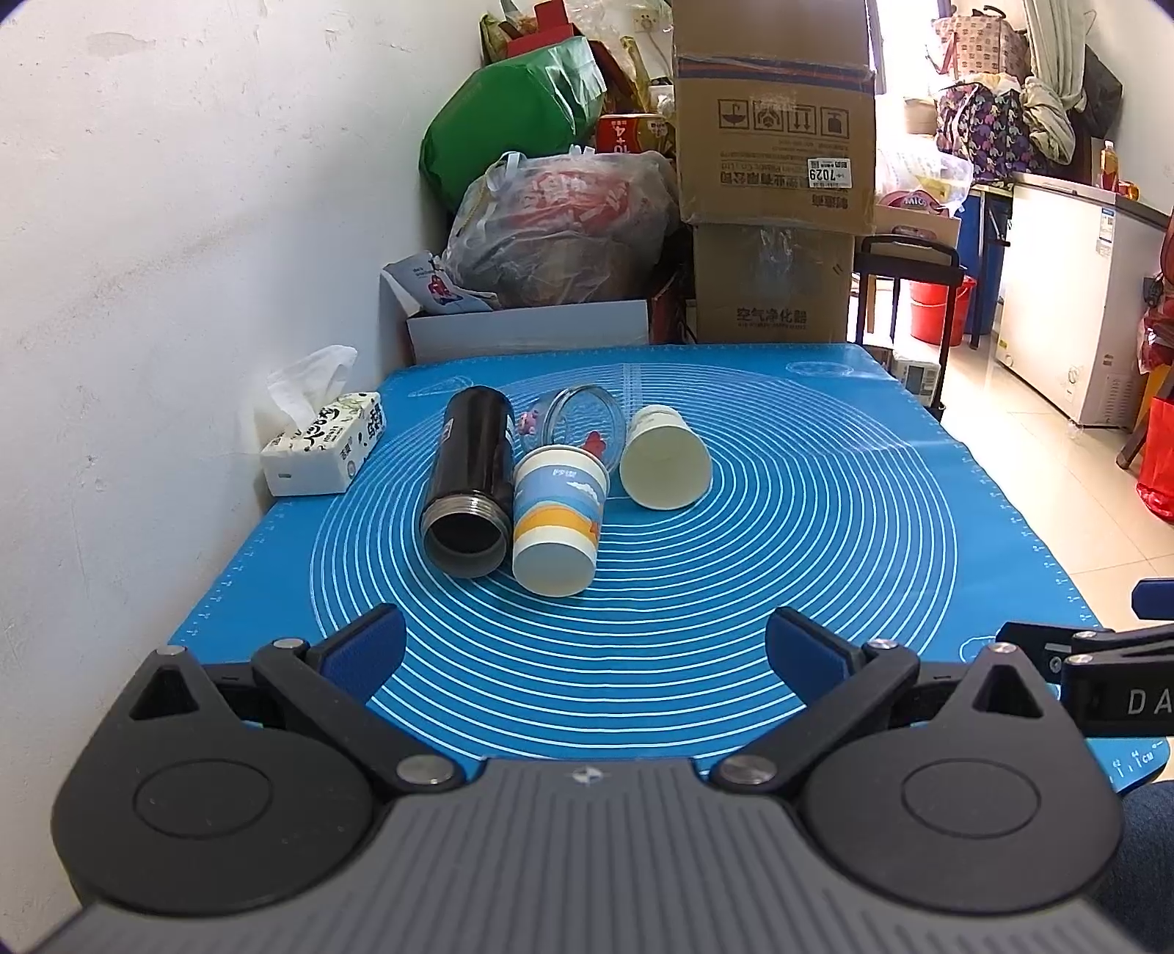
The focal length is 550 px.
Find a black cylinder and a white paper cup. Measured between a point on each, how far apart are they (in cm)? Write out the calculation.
Black cylinder: at (467, 518), depth ≈ 35.3 cm
White paper cup: at (560, 485), depth ≈ 34.8 cm
Gap in the image plane ≈ 6.5 cm
Depth gap = 35.3 − 34.8 = 0.5 cm
Total distance = √(gap in the image plane² + depth gap²) = √(6.5² + 0.5²) = 6.5 cm
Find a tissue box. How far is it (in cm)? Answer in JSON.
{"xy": [320, 459], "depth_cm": 45.3}
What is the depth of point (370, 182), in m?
0.654
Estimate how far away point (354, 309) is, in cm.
64.5
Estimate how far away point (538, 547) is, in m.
0.317
